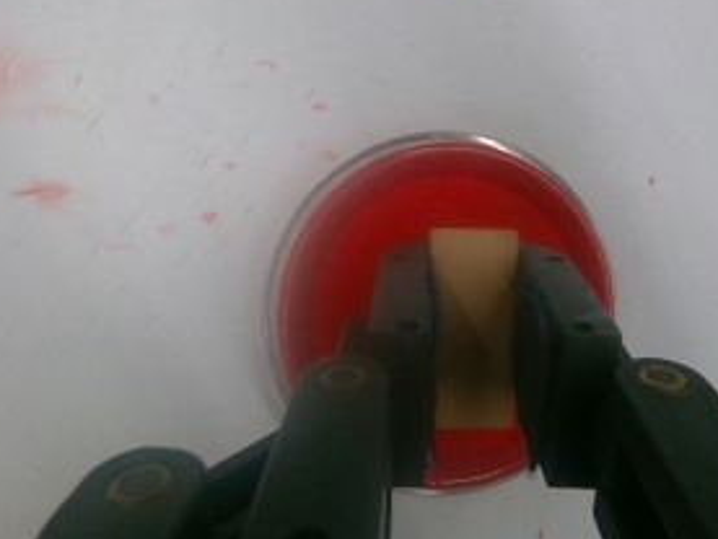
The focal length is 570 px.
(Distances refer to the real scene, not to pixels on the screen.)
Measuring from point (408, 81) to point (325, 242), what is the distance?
0.151 feet

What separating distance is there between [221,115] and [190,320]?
1.82 inches

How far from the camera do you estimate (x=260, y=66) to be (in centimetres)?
13.0

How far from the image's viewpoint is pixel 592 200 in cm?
14.1

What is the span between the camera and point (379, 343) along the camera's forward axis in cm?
7.7

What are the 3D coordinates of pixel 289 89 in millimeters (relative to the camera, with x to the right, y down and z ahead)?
(-15, -41, 131)

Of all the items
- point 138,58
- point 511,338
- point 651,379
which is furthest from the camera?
point 138,58

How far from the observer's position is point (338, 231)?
0.120 metres

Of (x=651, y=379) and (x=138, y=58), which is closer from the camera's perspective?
(x=651, y=379)

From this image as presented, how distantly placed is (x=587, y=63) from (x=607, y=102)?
11 millimetres

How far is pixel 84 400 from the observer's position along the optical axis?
0.421 ft

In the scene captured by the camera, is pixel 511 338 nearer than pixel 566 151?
Yes

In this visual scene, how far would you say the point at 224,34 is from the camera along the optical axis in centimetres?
12.9

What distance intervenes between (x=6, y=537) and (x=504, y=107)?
147 mm

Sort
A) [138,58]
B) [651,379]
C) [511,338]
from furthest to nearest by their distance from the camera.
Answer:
[138,58]
[511,338]
[651,379]

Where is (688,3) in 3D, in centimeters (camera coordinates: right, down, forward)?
(8.9, -7.2, 14.3)

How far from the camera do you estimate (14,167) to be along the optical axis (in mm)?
125

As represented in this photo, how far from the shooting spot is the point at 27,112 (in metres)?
0.125

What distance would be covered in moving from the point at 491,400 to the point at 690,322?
0.086 m

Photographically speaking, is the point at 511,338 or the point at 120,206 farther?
the point at 120,206

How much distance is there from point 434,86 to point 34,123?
0.285 feet

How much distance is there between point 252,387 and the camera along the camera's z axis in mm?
133

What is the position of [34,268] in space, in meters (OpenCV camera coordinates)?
(-0.067, 0.000, 0.126)
